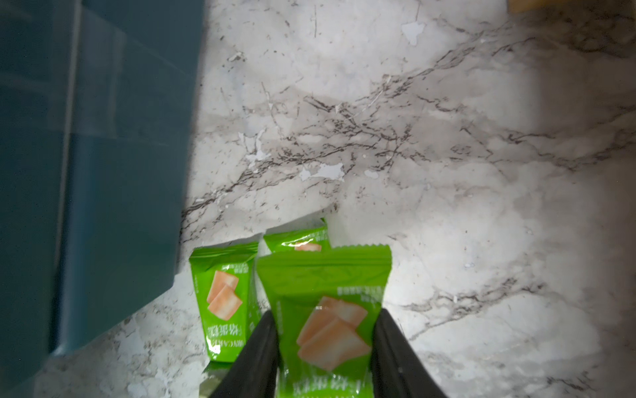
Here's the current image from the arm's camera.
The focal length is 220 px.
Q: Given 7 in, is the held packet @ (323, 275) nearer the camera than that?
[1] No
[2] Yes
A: 2
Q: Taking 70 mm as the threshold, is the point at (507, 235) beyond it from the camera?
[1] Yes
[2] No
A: 1
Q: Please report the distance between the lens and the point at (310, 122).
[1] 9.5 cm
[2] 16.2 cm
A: 2
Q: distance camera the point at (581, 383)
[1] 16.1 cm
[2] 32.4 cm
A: 1
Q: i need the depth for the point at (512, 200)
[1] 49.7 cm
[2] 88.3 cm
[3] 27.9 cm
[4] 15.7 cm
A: 4
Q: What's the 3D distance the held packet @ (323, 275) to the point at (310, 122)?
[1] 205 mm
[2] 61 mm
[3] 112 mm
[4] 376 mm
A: 3
